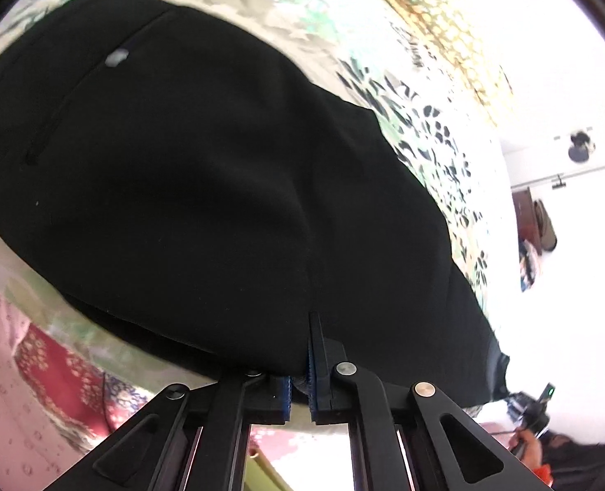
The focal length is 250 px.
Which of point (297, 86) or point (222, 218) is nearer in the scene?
point (222, 218)

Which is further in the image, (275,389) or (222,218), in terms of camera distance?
(222,218)

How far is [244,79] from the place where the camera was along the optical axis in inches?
5.98

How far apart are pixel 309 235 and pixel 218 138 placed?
8.1 centimetres

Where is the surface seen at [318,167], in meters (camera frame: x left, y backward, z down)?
(-0.012, -0.180, -0.057)

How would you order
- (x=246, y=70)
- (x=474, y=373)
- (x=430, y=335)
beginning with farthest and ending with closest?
(x=474, y=373) → (x=430, y=335) → (x=246, y=70)

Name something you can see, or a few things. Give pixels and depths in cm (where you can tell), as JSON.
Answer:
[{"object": "black pants", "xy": [200, 179], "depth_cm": 11.8}, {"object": "pale button", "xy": [117, 58]}]

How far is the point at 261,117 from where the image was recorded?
0.503 feet

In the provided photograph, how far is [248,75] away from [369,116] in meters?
0.135

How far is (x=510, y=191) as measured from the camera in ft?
3.196

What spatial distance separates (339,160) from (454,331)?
0.266 meters

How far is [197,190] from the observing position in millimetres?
118

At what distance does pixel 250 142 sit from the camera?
0.144 meters

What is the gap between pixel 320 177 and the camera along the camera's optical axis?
17.9cm

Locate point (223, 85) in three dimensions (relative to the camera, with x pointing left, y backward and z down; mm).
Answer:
(52, -140, -109)

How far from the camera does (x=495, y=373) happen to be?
16.68 inches

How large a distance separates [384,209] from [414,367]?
0.160 m

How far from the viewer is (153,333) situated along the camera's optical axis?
10.3 cm
